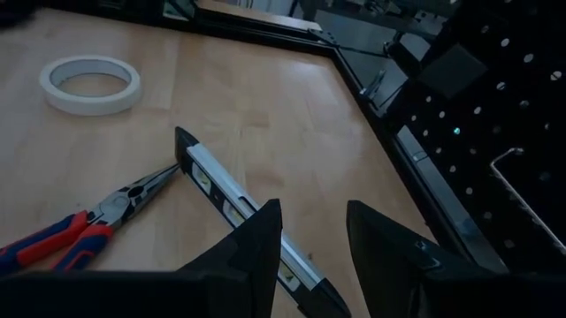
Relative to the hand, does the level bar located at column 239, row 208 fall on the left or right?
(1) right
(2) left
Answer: 2
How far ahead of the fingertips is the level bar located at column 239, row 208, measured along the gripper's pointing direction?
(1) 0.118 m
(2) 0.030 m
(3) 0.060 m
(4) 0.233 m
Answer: 1
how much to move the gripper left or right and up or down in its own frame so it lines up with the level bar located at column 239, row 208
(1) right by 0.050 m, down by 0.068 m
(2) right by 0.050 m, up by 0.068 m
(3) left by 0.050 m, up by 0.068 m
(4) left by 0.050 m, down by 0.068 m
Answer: 4
